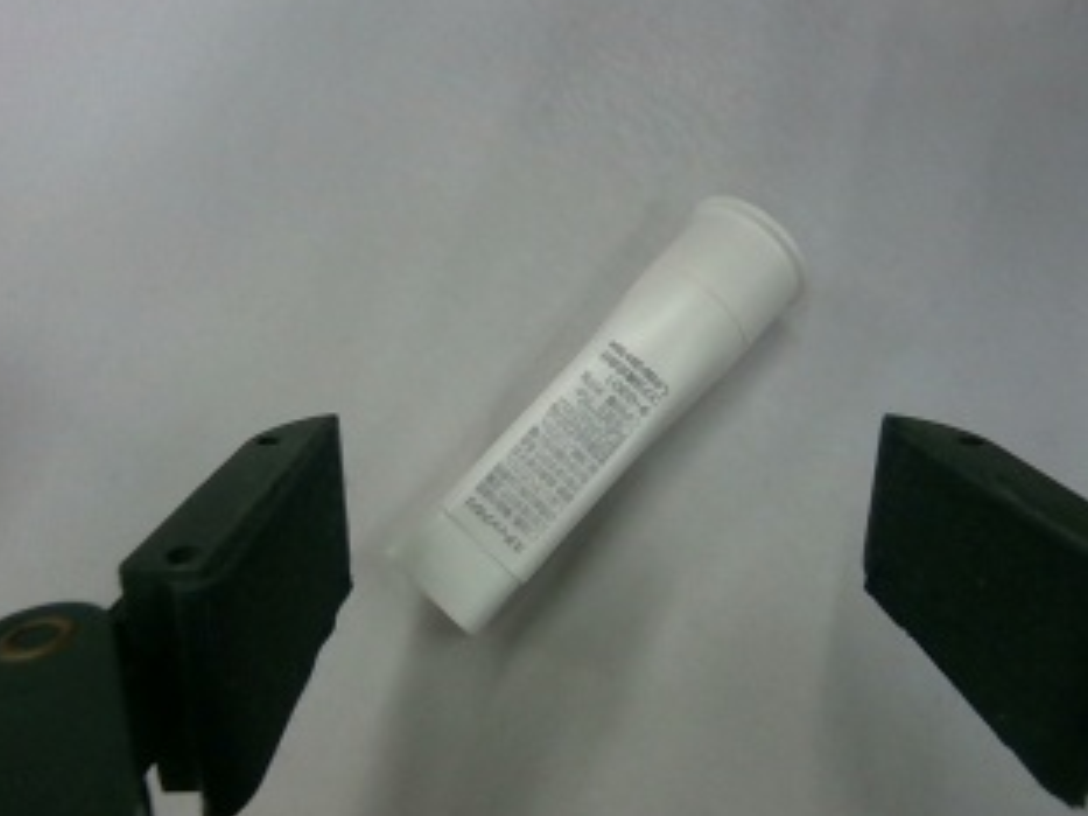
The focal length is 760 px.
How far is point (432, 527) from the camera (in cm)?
13.4
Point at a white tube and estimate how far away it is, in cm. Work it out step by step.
Pixel: (610, 408)
Edges: (423, 594), (775, 223)
Apparent size = sqrt((775 - 423)^2 + (594 - 223)^2) = 511 px
Actual size ≈ 9.3 cm
Distance from the camera = focal length * actual size / apparent size = 760 * 9.3 / 511 = 13.8 cm
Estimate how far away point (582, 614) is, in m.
0.144
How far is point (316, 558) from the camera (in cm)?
8.8
